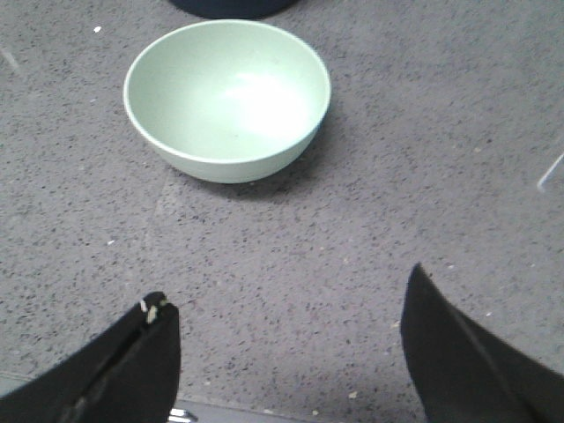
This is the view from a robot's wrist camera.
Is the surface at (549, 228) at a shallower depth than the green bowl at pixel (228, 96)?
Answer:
yes
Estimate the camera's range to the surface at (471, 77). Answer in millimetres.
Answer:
373 mm
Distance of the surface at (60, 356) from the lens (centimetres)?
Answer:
24.2 cm
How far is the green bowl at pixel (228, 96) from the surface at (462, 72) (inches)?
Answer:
7.9 in
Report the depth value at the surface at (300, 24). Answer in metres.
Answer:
0.410 m
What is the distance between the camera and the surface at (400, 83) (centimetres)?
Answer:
36.8 cm
